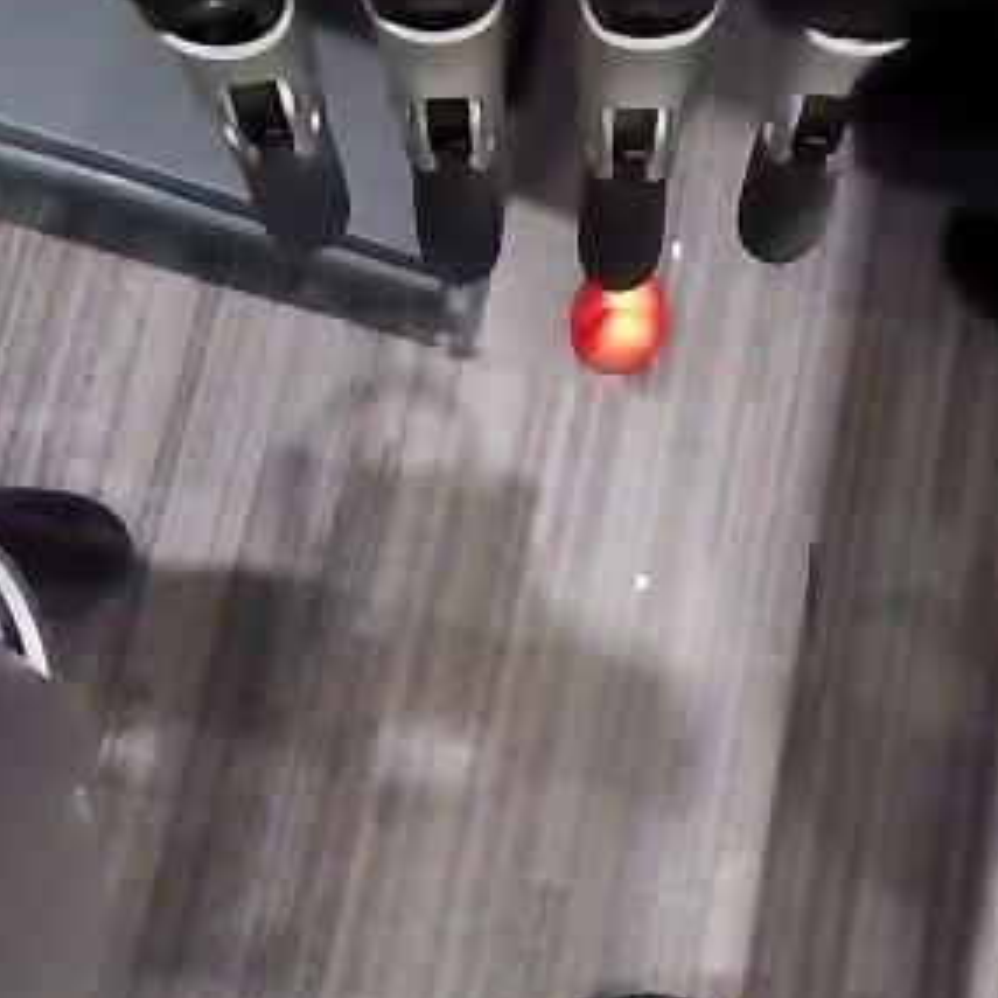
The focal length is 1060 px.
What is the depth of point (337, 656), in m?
0.58
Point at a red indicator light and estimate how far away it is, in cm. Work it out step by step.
Location: (618, 323)
Endpoints: (572, 323), (667, 323)
Apparent span = 667 - 572 = 95 px
Physical span ~ 5.3 cm
Depth = focal length * physical span / apparent span = 1060 * 5.3 / 95 = 59.1 cm
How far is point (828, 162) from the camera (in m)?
0.14
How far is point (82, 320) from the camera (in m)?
0.55
